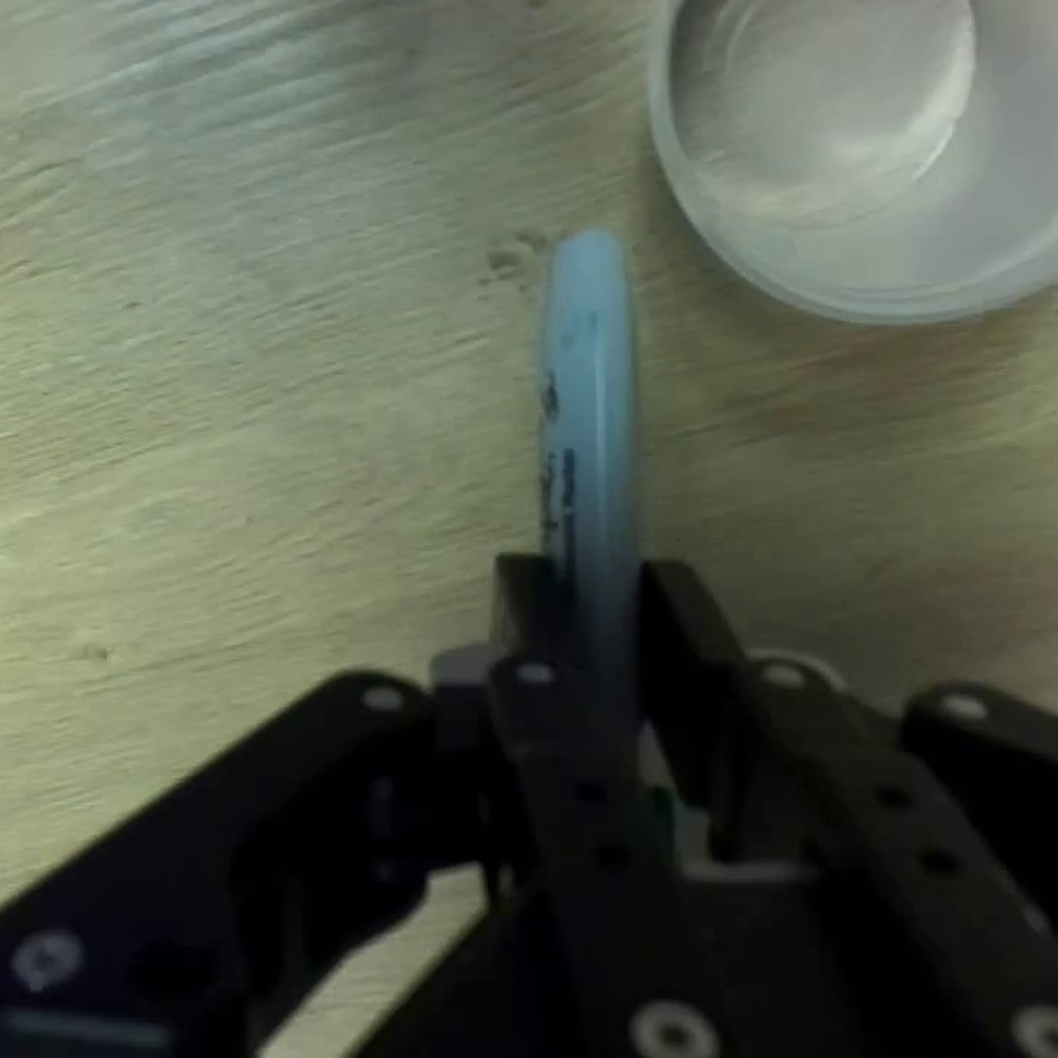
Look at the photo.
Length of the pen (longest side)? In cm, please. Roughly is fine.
7 cm
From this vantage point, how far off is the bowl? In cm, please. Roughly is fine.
26 cm
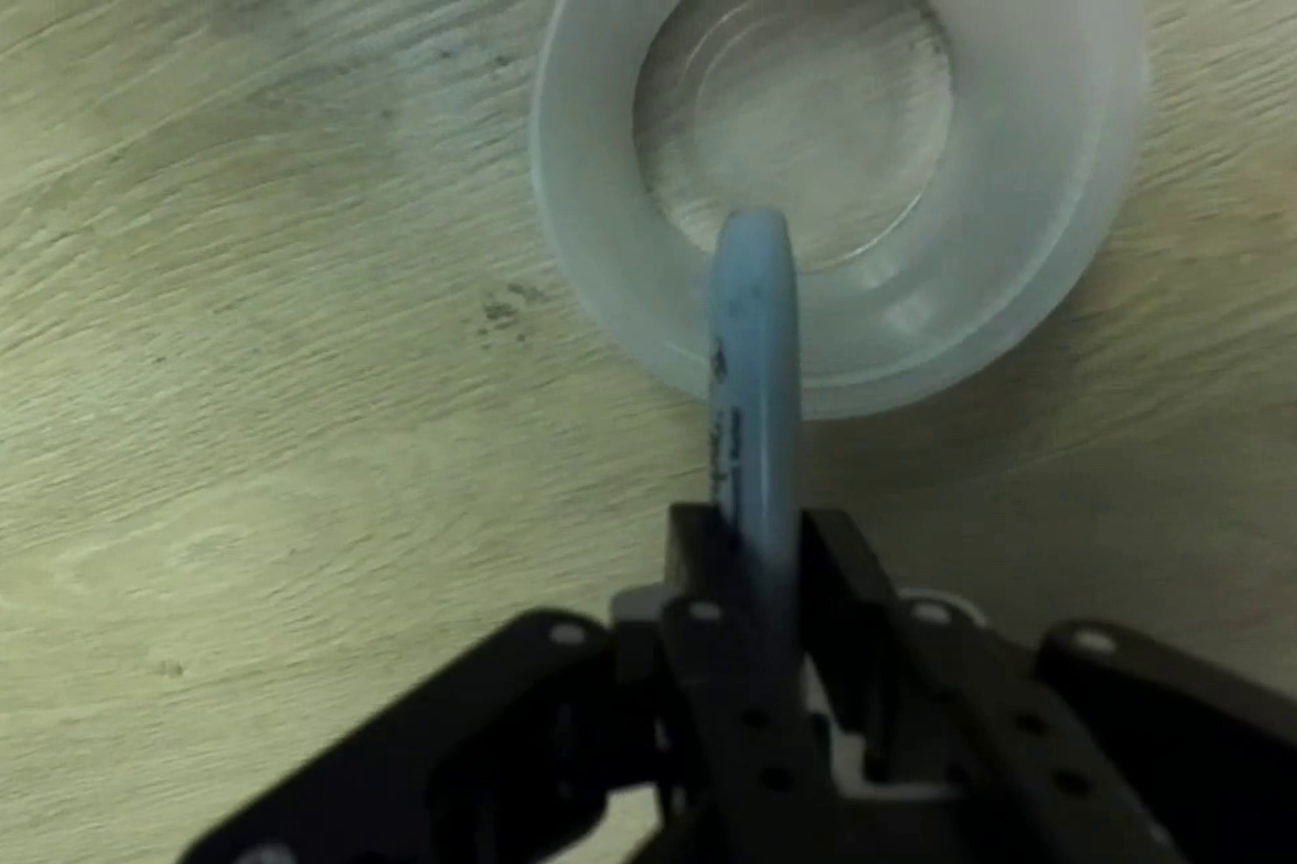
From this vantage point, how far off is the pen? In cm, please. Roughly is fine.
16 cm
